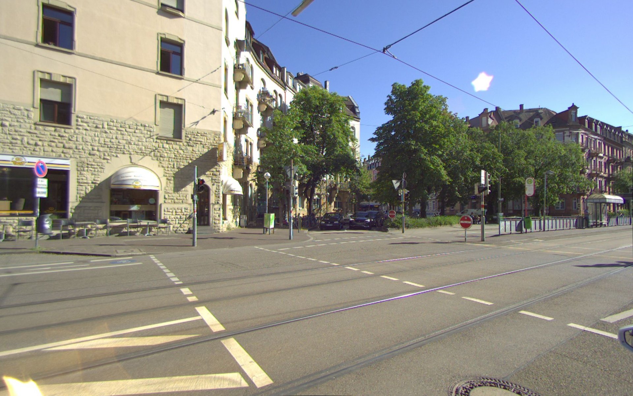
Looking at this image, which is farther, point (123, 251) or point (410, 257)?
point (123, 251)

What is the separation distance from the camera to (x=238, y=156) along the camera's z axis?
26.1m

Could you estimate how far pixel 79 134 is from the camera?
51.4ft

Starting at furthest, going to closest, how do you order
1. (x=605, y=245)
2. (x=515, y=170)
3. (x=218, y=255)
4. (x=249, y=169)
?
(x=515, y=170) → (x=249, y=169) → (x=605, y=245) → (x=218, y=255)

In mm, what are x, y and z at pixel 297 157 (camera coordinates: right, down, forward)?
(-1776, -3372, 26429)

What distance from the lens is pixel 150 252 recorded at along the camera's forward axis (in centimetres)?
1154

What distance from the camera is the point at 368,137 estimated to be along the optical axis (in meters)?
30.2

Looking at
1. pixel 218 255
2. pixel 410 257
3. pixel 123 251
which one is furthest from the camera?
pixel 123 251

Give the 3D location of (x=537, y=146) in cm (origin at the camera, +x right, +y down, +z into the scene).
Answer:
(2819, -664, 4179)

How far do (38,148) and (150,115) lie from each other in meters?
5.06

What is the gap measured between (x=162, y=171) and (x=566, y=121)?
215 ft

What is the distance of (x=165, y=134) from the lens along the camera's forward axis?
17.9 meters

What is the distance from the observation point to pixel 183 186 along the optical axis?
18.5 metres

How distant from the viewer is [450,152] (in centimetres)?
3223

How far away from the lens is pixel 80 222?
15.6m

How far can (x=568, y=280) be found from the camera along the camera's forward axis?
683 centimetres

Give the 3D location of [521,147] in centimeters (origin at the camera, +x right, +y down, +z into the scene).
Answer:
(2342, -591, 3761)

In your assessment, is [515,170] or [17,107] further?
[515,170]

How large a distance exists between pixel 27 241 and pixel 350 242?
12.8m

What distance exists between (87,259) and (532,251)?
14.4m

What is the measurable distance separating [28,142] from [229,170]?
36.6 ft

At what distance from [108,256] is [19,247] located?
12.0 feet

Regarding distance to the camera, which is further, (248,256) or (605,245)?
(605,245)
